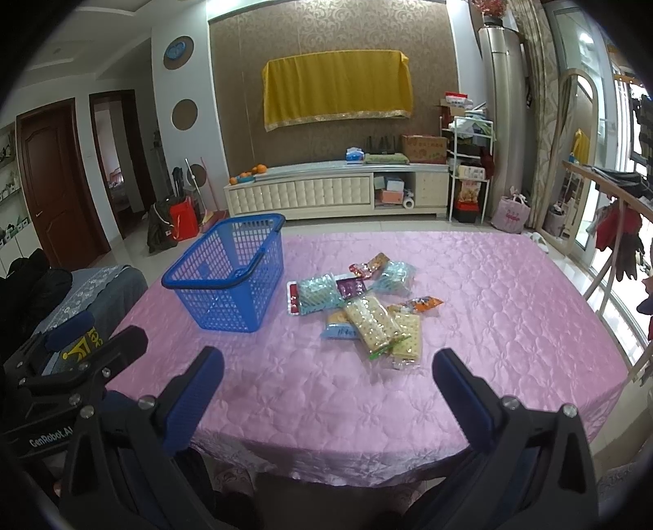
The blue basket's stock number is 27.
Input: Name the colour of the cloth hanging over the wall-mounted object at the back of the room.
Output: Yellow
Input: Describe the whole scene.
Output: A living room is seen through a wide-angle camera, with a pink quilted cloth over a large table in the foreground. A blue plastic basket and a group of packaged items sit on the cloth, and black gripper parts reach in from the lower edges. Behind are a long low cabinet, a white shelf rack, wooden doors and a clothes rack near a bright glass door.
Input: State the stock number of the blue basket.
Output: 27
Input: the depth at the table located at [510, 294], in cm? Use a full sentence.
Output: The depth at the table located at [510, 294] is 41.2 centimetres.
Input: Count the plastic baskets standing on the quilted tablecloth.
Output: One
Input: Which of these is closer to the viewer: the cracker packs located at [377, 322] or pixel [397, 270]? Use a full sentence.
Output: Of the cracker packs located at [377, 322] and pixel [397, 270], the shallower in depth is the cracker packs located at [377, 322].
